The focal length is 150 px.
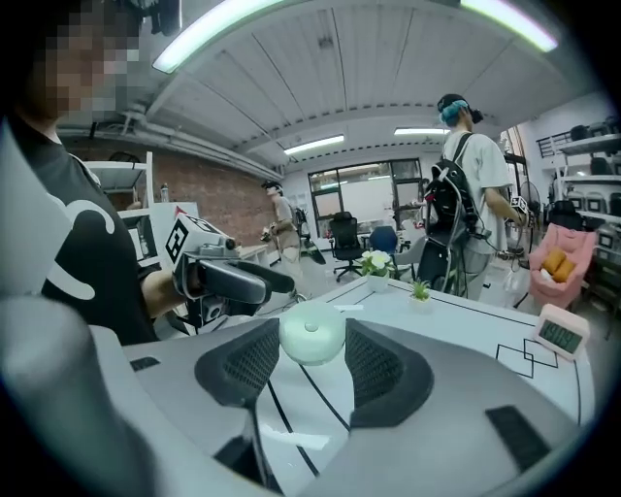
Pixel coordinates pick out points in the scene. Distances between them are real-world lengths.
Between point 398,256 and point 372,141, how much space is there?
11.335 ft

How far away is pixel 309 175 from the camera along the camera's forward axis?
4.19 meters

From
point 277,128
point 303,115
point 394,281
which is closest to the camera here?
point 394,281

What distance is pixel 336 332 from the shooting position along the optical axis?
10.4cm

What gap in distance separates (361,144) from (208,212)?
3.91 metres

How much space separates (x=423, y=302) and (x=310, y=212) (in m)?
4.19

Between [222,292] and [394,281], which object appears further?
[394,281]

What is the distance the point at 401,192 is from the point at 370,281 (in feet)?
14.39

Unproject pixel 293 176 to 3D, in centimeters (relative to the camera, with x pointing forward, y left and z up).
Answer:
(419.0, 52.8, 217.6)

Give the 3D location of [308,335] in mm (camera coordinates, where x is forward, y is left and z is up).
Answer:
(103, 2, -68)

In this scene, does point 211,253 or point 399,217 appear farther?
point 399,217

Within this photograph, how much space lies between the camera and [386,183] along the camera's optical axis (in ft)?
12.47

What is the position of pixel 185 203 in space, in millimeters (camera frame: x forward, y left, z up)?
(1262, 1349, 476)

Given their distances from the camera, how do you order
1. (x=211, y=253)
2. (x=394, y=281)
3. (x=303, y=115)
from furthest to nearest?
(x=303, y=115) > (x=394, y=281) > (x=211, y=253)

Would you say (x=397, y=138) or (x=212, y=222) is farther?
(x=397, y=138)

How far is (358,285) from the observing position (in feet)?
1.88

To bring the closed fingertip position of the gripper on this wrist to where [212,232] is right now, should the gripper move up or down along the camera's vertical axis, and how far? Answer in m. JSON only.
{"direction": "up", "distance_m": 0.076}

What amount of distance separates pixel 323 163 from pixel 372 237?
9.783ft

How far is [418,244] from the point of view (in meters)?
1.25

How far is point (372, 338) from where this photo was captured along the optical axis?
7.5 cm

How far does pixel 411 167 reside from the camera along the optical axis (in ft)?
11.64

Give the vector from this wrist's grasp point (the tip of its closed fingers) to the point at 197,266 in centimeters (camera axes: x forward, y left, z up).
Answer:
(4.8, 13.4, 2.9)

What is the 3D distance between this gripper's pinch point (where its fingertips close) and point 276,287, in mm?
105

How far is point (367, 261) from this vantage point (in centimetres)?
48.1

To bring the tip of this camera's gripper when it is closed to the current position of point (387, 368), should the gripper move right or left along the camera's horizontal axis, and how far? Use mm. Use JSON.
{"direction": "right", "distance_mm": 47}

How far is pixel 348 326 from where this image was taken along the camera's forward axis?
9.9cm
